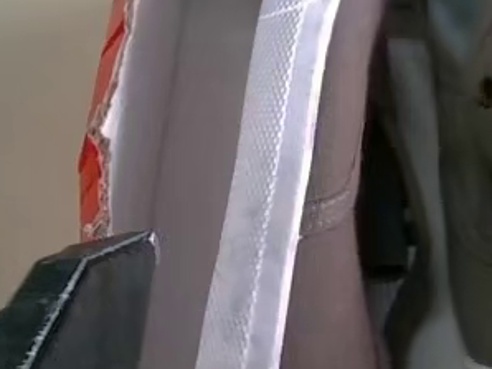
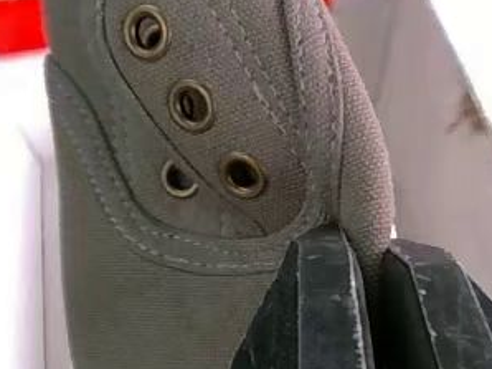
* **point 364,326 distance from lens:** 0.07 meters
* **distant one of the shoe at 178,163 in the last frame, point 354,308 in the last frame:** the shoe at 178,163 in the last frame
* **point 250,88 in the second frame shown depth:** 0.10 meters
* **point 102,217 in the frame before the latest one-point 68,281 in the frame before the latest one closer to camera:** point 68,281 in the frame before the latest one
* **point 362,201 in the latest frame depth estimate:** 0.10 meters
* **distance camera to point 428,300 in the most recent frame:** 0.07 meters
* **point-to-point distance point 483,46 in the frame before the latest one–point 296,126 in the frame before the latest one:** 0.08 meters
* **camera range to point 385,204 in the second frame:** 0.10 meters
